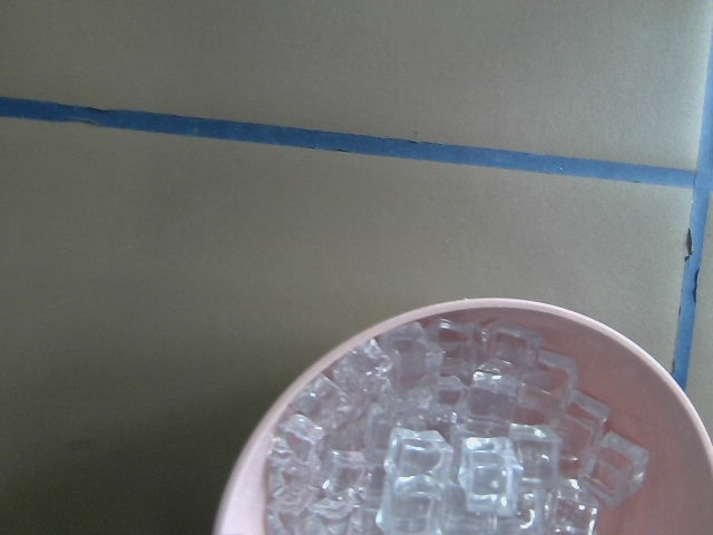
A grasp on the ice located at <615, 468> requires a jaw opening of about 0.027 meters.
